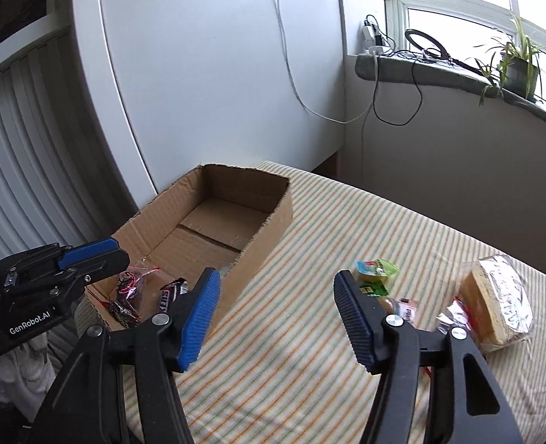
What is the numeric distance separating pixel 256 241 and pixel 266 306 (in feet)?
0.231

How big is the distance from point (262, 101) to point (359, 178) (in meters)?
0.484

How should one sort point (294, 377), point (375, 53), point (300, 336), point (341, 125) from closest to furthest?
point (294, 377)
point (300, 336)
point (375, 53)
point (341, 125)

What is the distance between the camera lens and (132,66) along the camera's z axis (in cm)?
21.8

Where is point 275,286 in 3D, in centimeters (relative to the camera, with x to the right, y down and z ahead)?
(0.3, 7.2, 25.4)

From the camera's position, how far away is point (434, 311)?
19.7 cm

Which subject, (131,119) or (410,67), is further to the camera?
(410,67)

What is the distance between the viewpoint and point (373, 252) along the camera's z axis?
27.0 cm

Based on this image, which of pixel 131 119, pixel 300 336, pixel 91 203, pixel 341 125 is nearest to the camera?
pixel 300 336

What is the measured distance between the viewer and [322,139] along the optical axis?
64.3 cm

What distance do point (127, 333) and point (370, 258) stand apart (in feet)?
0.855

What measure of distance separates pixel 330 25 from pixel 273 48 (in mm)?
253

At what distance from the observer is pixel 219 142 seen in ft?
1.290

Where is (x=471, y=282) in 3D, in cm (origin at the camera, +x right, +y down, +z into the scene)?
(21.9, 6.9, 18.7)

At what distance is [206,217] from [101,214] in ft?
0.788

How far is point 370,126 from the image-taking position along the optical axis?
634 mm

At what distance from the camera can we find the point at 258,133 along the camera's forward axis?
45.6 cm

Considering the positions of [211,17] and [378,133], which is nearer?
[211,17]

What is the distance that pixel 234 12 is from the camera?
0.278m

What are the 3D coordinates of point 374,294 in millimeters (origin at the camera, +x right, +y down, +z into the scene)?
(106, 76, 224)

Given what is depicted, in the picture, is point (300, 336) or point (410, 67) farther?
point (410, 67)

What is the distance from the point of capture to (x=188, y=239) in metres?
0.321

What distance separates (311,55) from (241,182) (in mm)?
389
